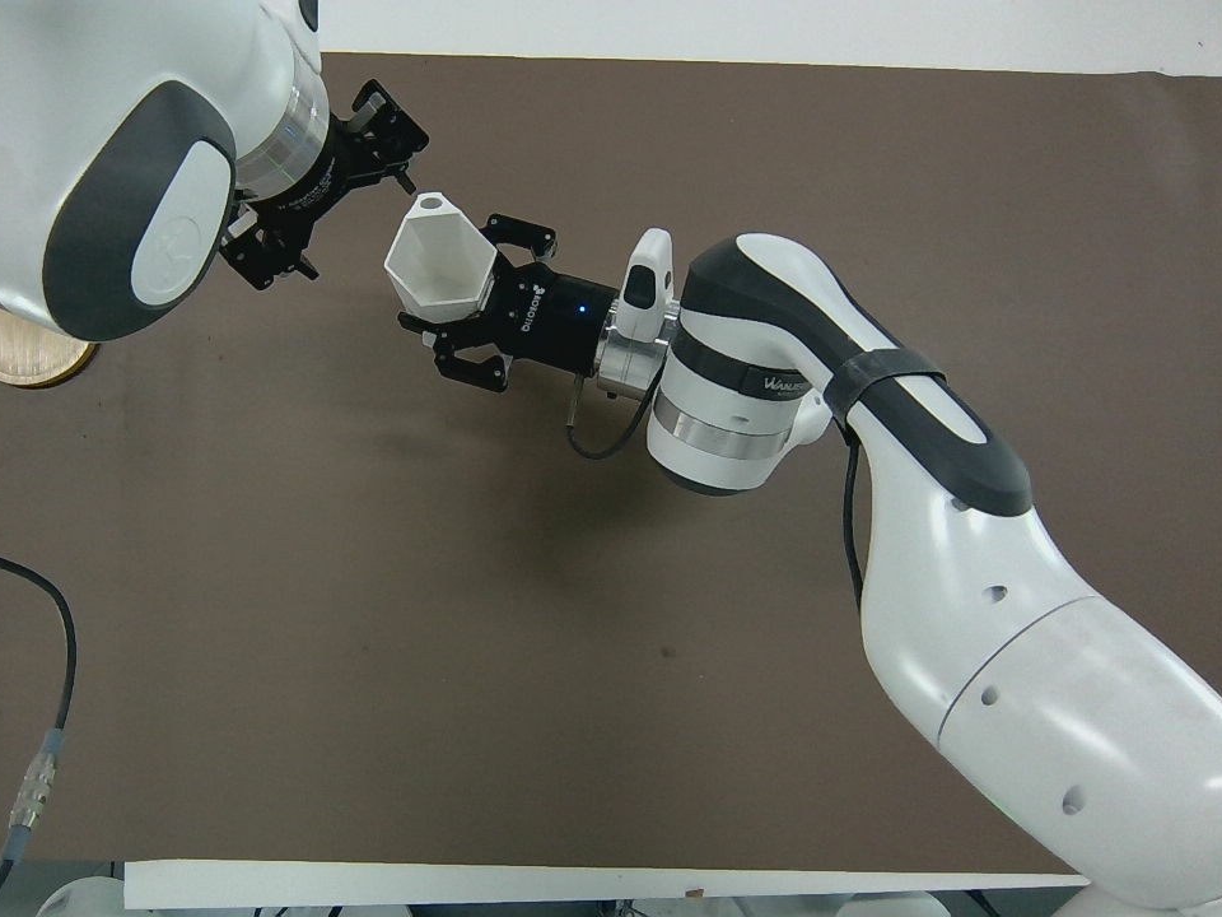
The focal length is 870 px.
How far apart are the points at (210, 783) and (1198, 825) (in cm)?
75.8
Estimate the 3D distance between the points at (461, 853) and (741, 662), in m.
0.323
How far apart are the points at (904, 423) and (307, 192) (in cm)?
34.4
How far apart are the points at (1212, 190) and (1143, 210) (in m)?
0.074
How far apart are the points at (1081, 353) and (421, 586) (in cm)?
69.7
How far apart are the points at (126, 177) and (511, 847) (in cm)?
69.8
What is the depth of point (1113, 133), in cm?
88.3
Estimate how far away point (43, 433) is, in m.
0.846
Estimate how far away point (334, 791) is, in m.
0.823
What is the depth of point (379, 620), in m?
0.839
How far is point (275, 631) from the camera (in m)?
0.840
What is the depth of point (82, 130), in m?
0.314
